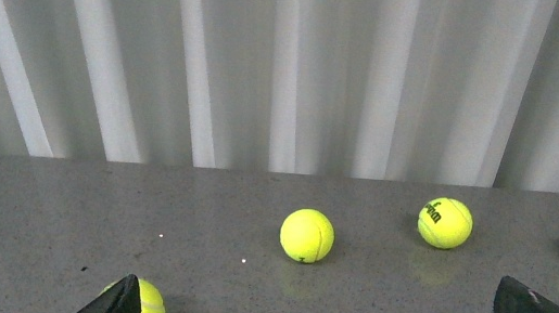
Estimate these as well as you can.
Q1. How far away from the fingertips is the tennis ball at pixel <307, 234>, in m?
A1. ~0.421 metres

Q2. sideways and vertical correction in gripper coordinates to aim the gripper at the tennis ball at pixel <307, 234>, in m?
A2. 0.032 metres right, then 0.224 metres down

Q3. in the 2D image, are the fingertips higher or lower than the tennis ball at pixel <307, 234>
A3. lower

